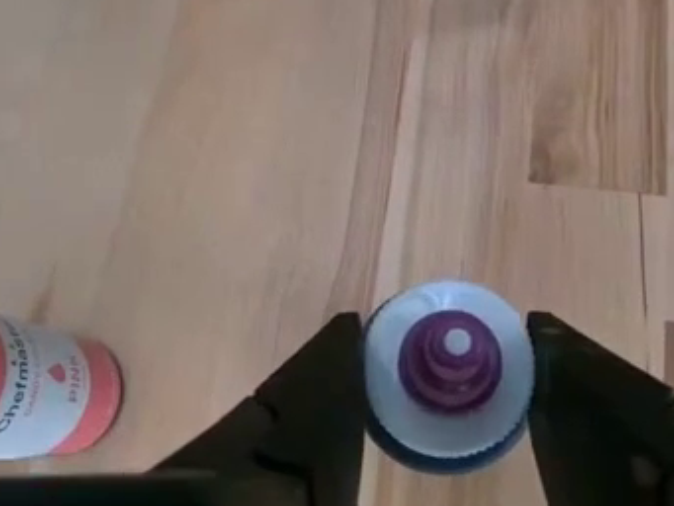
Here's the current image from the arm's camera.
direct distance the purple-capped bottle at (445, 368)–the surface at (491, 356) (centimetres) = 0.7
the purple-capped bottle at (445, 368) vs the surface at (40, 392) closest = purple-capped bottle at (445, 368)
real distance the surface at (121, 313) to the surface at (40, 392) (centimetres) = 5.3
